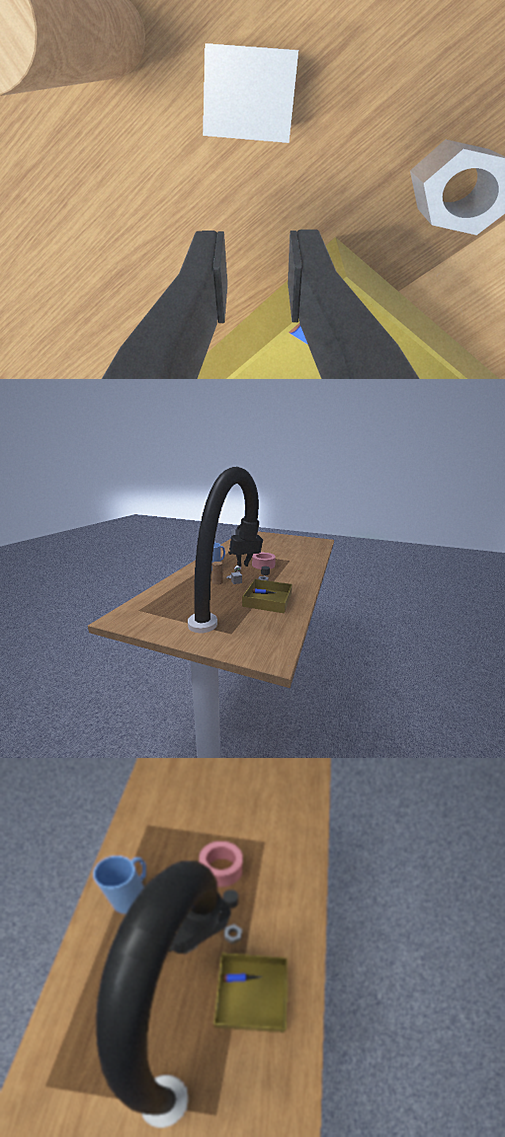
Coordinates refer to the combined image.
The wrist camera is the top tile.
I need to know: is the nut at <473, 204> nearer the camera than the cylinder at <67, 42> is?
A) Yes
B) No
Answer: B
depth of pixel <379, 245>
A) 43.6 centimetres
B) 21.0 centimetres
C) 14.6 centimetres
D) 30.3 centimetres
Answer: B
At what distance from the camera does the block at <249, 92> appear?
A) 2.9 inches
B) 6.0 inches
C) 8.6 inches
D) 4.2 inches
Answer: B
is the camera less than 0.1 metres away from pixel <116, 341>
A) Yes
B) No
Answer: B
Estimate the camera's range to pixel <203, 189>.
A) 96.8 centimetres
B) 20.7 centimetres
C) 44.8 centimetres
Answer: B
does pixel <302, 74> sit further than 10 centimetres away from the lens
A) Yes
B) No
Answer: A
